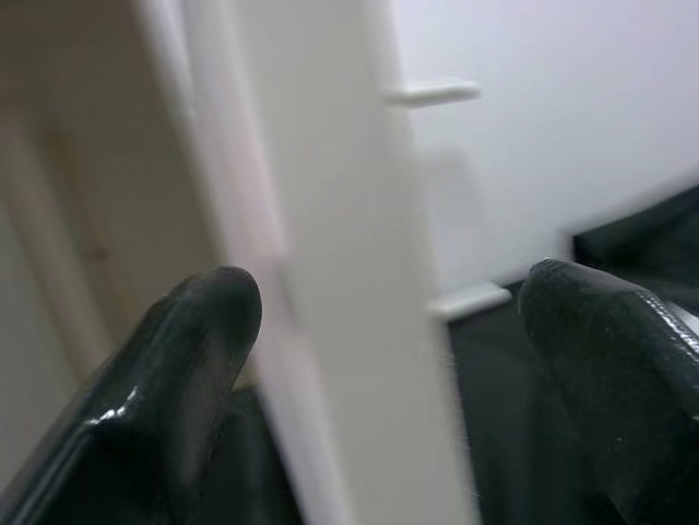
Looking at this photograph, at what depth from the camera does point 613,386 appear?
6.8cm

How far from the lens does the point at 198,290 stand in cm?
7.9

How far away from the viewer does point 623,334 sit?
2.61 inches

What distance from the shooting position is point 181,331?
0.223ft

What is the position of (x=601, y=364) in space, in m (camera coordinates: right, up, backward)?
(0.040, -0.017, -0.071)

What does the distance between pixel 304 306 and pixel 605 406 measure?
0.234 feet

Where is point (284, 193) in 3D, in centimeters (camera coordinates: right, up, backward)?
(-1.8, 1.7, -11.2)

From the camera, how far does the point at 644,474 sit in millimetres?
62

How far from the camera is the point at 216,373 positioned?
0.251 feet

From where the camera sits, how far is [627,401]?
0.212ft

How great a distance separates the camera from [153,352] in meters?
0.063

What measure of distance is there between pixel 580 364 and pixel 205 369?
0.210ft

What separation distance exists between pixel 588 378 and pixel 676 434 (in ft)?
0.057

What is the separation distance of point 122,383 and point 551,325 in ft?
0.249

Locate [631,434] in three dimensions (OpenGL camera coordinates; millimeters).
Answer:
(41, -26, -64)

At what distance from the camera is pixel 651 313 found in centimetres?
6.6

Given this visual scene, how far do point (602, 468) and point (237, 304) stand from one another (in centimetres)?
7.0
